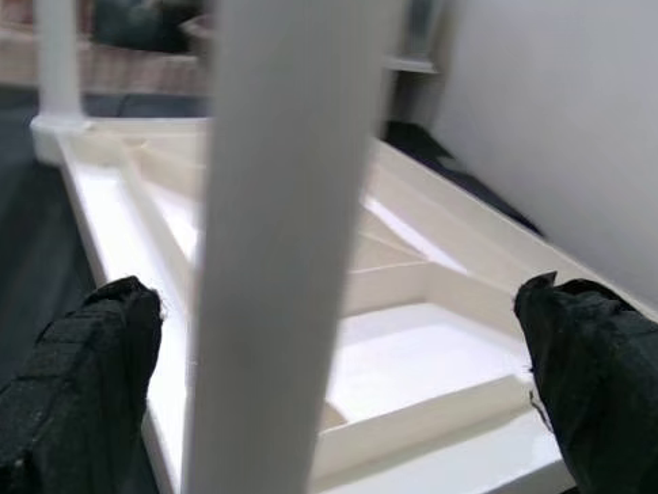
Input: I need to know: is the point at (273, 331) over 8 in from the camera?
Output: no
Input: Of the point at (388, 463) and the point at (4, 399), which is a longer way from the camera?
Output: the point at (388, 463)
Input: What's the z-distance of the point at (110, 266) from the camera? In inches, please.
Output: 12.0 in
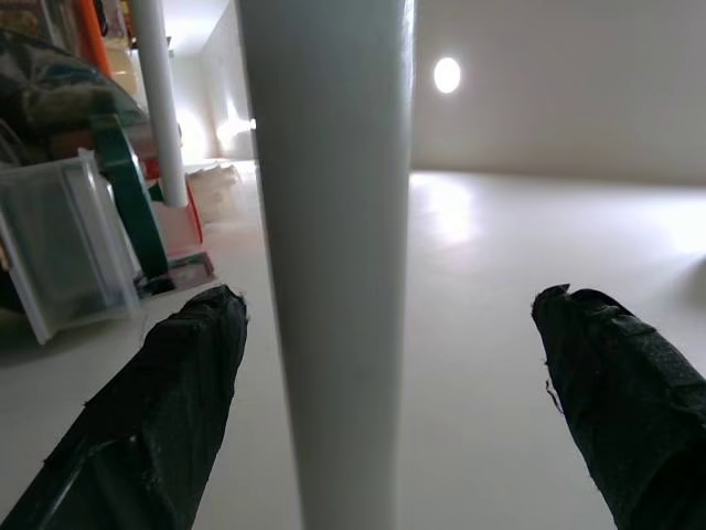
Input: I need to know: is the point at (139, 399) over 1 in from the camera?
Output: yes
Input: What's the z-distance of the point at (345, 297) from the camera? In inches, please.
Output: 3.2 in
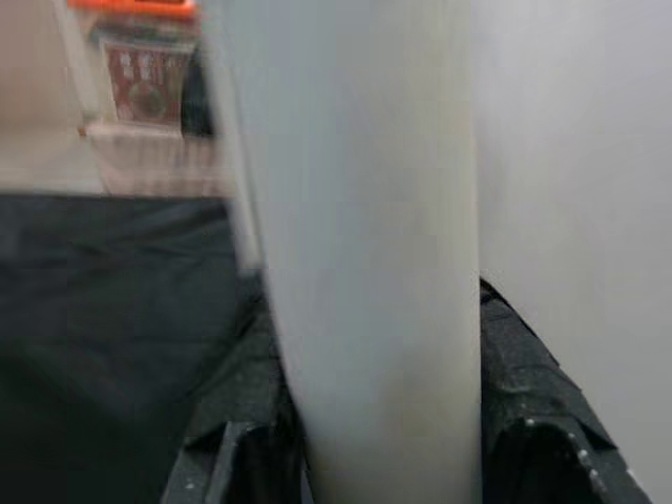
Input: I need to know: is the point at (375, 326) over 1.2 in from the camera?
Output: yes
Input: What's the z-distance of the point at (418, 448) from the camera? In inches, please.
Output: 2.4 in
